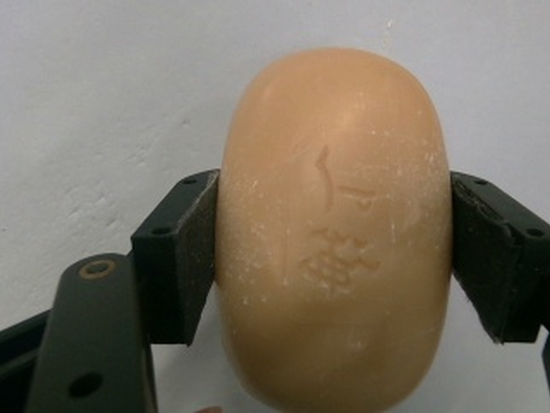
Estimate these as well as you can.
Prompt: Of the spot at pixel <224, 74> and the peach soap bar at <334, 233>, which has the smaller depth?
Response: peach soap bar at <334, 233>

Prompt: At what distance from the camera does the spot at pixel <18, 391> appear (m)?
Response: 0.070

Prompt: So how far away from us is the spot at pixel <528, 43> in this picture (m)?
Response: 0.135

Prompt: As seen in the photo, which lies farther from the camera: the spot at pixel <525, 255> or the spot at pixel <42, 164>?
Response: spot at pixel <42, 164>

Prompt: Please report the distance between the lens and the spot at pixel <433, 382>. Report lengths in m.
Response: 0.123

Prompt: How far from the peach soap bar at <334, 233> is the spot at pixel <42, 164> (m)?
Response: 0.107

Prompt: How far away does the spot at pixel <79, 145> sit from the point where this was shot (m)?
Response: 0.133

